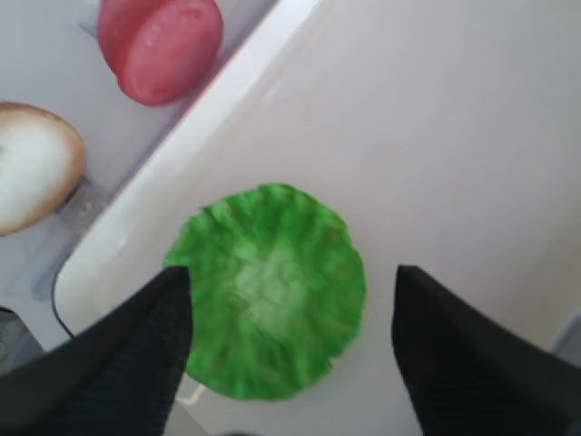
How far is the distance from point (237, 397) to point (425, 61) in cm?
22.5

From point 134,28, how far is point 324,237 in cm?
16.7

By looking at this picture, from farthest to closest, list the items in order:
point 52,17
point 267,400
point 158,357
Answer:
point 52,17, point 267,400, point 158,357

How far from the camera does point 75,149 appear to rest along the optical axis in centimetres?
31.3

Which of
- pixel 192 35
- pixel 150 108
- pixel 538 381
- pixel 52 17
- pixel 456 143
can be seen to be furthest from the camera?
pixel 52 17

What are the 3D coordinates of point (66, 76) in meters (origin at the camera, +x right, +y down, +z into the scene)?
(-0.193, -0.109, 0.382)

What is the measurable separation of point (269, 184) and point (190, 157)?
0.244 feet

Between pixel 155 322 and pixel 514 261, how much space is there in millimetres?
198

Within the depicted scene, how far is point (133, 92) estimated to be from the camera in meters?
0.28

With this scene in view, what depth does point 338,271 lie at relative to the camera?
0.798 ft

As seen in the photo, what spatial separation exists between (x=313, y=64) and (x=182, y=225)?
0.14 metres

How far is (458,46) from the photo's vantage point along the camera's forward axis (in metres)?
0.27

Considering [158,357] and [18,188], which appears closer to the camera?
[158,357]

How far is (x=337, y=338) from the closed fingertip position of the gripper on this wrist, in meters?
0.13

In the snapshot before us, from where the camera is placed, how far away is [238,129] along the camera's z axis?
309 millimetres

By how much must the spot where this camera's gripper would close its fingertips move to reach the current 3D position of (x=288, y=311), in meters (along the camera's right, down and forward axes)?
(-0.002, 0.033, 0.120)

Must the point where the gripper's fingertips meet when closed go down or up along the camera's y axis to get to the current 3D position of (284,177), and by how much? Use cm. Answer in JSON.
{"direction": "up", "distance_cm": 4.2}

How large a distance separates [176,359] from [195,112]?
0.711 ft

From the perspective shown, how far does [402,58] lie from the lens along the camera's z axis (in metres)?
0.28

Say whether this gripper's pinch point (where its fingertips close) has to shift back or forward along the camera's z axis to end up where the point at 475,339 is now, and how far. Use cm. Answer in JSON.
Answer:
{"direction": "back", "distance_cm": 4.1}

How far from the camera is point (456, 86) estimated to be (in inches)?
10.53

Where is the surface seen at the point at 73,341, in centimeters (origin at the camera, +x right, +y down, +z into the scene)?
(-4.0, 2.5, 8.1)

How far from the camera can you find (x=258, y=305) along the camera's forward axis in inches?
9.76

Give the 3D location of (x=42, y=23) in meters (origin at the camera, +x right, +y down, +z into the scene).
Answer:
(-0.230, -0.166, 0.409)

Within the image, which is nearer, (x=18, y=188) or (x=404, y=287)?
(x=404, y=287)

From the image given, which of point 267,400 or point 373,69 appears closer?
point 267,400

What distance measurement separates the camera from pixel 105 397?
0.07m
